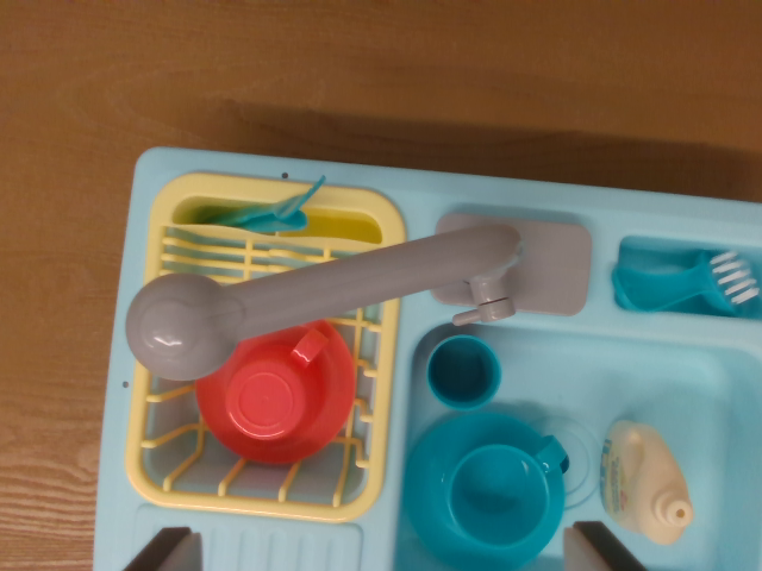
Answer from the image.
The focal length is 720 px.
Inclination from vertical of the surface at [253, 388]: 84°
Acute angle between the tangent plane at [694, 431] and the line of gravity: 87°
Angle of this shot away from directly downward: 3°
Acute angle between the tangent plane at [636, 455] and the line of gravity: 8°
